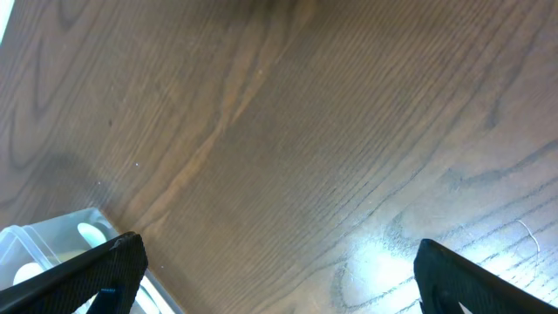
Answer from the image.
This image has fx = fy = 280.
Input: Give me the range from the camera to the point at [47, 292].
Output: 6.2 centimetres
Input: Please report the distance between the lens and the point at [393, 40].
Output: 23.8 centimetres
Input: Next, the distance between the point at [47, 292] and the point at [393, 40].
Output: 26.4 centimetres
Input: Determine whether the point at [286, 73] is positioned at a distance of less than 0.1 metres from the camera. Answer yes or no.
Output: no
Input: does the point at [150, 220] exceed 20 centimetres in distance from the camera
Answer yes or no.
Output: yes
